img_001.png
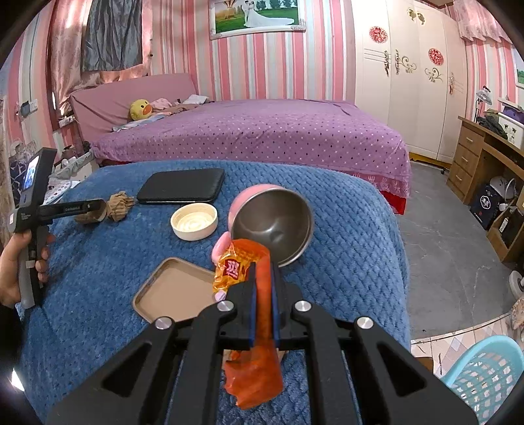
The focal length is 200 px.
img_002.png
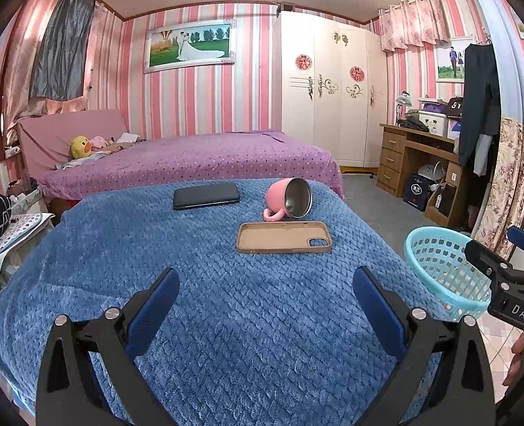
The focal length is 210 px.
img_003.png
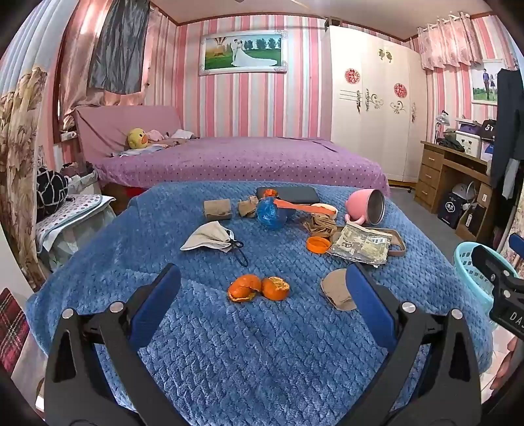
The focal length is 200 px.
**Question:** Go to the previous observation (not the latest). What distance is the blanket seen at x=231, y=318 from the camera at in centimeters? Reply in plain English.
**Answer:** Measured from the camera, the blanket seen at x=231, y=318 is 20.6 cm away.

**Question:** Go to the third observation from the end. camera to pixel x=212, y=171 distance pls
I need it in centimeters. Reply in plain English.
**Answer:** Along the camera's viewing axis, pixel x=212, y=171 is 33.2 cm out.

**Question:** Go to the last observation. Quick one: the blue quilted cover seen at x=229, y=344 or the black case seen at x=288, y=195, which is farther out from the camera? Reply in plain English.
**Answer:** Between the blue quilted cover seen at x=229, y=344 and the black case seen at x=288, y=195, the one that lies farther from the camera is the black case.

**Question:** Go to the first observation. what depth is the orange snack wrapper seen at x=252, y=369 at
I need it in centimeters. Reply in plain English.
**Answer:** The depth of the orange snack wrapper seen at x=252, y=369 is 6.9 cm.

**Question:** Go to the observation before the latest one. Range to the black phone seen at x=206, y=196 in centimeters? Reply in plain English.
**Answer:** The distance between the camera and the black phone seen at x=206, y=196 comes out to 46.9 cm.

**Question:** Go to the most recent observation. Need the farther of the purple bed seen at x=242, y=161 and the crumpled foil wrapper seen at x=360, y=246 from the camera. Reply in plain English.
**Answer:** Of the purple bed seen at x=242, y=161 and the crumpled foil wrapper seen at x=360, y=246, the one farther from the camera is the purple bed.

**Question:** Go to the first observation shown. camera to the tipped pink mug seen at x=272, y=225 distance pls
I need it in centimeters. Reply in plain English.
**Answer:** The distance between the camera and the tipped pink mug seen at x=272, y=225 comes out to 23.2 cm.

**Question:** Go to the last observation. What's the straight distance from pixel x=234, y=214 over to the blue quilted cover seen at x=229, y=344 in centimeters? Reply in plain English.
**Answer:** The straight-line distance between pixel x=234, y=214 and the blue quilted cover seen at x=229, y=344 is 30.2 cm.

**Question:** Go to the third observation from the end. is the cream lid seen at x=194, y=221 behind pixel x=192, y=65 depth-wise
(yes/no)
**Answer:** no

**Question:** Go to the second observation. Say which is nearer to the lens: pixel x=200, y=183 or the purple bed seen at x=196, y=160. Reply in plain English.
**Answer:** Weighing pixel x=200, y=183 against the purple bed seen at x=196, y=160 for camera distance, the nearer is pixel x=200, y=183.

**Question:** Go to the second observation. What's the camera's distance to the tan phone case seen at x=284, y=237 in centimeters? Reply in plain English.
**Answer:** The tan phone case seen at x=284, y=237 appears at a camera distance of 34.7 cm.

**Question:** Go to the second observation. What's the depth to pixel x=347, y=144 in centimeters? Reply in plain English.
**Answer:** Relative to the camera, pixel x=347, y=144 sits at a depth of 254.1 cm.

